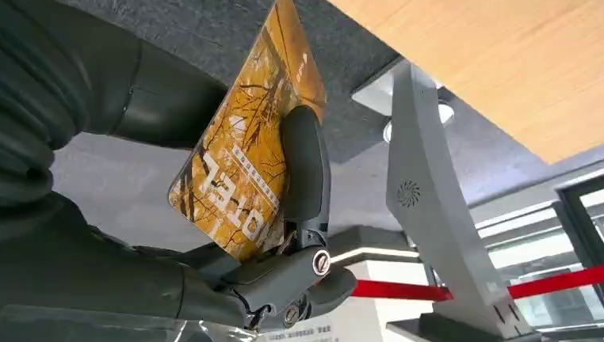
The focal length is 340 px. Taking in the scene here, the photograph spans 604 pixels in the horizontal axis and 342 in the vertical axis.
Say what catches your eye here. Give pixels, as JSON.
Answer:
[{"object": "orange patterned card", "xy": [250, 158]}]

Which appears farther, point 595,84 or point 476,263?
point 476,263

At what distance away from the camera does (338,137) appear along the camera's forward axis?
6.050ft

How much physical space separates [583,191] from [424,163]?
2.63 m

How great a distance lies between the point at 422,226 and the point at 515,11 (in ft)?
3.30

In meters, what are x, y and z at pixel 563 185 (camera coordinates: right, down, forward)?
(2.203, 0.123, 2.929)

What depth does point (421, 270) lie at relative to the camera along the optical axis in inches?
138.94

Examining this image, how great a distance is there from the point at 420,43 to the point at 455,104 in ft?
5.53

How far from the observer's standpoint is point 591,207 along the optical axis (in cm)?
292.6

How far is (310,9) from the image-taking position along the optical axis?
3.603 feet

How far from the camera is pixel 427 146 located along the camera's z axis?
1.22 m

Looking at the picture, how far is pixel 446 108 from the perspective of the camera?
1.70 m

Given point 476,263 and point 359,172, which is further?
point 359,172

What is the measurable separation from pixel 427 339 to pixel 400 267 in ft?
8.43

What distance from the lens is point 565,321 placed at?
291.9 centimetres

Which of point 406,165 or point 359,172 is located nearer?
point 406,165

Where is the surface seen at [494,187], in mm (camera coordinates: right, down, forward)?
(1653, 139, 2983)

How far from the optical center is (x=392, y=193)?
1.27 meters
